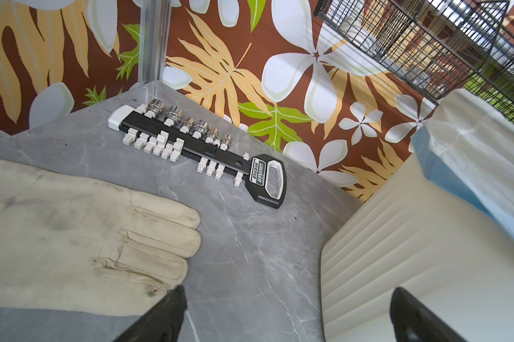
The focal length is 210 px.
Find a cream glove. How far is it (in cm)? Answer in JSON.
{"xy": [93, 244], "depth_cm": 22.0}
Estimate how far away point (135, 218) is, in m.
0.256
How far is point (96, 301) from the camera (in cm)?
19.6
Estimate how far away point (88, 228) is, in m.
0.226
